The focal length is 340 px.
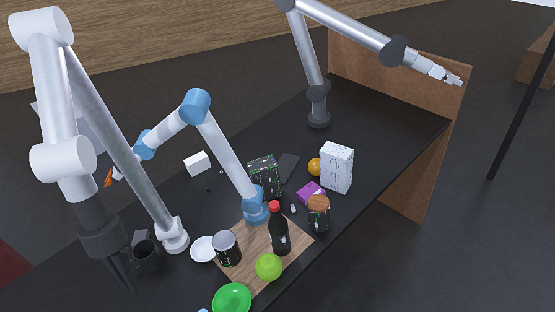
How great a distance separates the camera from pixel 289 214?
120.3cm

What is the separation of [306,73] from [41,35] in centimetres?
96.8

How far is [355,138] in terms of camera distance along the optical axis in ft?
4.77

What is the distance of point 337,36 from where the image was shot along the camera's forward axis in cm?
168.1

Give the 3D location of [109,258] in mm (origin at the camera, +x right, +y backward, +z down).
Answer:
(-325, -661, 198)

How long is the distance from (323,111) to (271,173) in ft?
1.51

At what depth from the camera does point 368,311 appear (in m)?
1.69

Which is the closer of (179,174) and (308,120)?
(179,174)

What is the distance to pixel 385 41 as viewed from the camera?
112.0 cm

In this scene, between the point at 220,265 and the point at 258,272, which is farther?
the point at 220,265

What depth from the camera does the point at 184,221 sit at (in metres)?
1.23

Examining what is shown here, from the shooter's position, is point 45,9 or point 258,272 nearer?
point 45,9

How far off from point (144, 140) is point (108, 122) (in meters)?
0.32

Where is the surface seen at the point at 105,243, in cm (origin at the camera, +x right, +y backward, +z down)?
(-30.4, -60.5, 15.5)

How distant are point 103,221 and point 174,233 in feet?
1.60

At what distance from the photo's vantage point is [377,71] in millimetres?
1620

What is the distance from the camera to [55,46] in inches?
22.76

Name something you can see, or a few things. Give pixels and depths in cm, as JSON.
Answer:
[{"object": "can", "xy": [227, 248], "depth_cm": 100.3}, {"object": "phone", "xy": [287, 166], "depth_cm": 136.1}, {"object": "box", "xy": [197, 163], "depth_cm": 136.5}, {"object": "bottle", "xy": [279, 230], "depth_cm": 98.9}]
